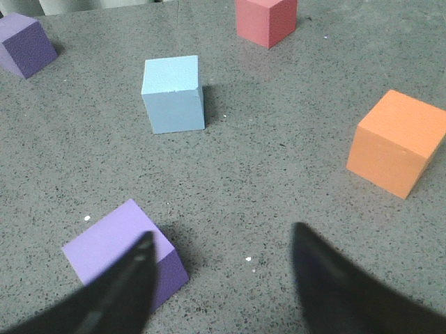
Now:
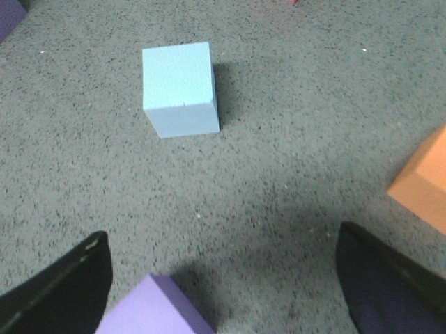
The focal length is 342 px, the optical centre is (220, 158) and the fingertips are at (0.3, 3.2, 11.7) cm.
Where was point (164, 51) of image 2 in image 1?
[162, 60]
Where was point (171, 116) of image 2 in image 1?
[163, 104]
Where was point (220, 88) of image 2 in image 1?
[207, 101]
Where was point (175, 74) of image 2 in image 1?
[169, 73]
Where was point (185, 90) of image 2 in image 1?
[175, 82]
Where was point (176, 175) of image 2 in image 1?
[165, 159]
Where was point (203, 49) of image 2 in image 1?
[192, 59]
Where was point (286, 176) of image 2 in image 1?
[260, 158]
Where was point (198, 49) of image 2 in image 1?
[189, 59]
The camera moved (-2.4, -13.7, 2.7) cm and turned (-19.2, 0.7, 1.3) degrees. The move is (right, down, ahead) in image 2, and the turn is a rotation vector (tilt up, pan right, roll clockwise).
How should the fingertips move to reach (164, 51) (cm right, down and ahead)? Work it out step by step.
Match in image 1: (162, 60)
Lens distortion: small
Without the rotation = (162, 60) rotated by (19.2, -0.7, -1.3) degrees = (143, -82)
Parallax in y = -82 - 51 = -133 px
Pixels from centre = -82 - 158 = -240 px
Depth = (focal length · move down - pixels from centre · move ahead) / parallax = (342 · (-13.7) - (-240) · 2.7) / (-133) = (-4685.4 - (-648)) / (-133) = -4037.4 / (-133) = 30.4 cm
Right of the camera = (x - centre x) · depth / focal length = (164 - 220) · 30.4 / 342 = -5.0 cm
Down from the camera = (y - centre y) · depth / focal length = (51 - 158) · 30.4 / 342 = -9.5 cm
Offset = (right, down, depth) - fingertips = (-5.0, -9.5, 30.4) - (0.3, 3.2, 11.7) = (-5.3, -12.7, 18.7) cm
Would closing now pinch that exact spot? no
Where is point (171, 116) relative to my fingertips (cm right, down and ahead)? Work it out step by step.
Match in image 1: (163, 104)
Lens distortion: small
Without the rotation = (163, 104) rotated by (19.2, -0.7, -1.3) degrees = (149, -24)
Parallax in y = -24 - 116 = -140 px
Pixels from centre = -24 - 158 = -182 px
Depth = (focal length · move down - pixels from centre · move ahead) / parallax = (342 · (-13.7) - (-182) · 2.7) / (-140) = (-4685.4 - (-491.4)) / (-140) = -4194 / (-140) = 30.0 cm
Right of the camera = (x - centre x) · depth / focal length = (171 - 220) · 30.0 / 342 = -4.3 cm
Down from the camera = (y - centre y) · depth / focal length = (116 - 158) · 30.0 / 342 = -3.7 cm
Offset = (right, down, depth) - fingertips = (-4.3, -3.7, 30.0) - (0.3, 3.2, 11.7) = (-4.6, -6.9, 18.3) cm
Would closing now pinch that exact spot? no
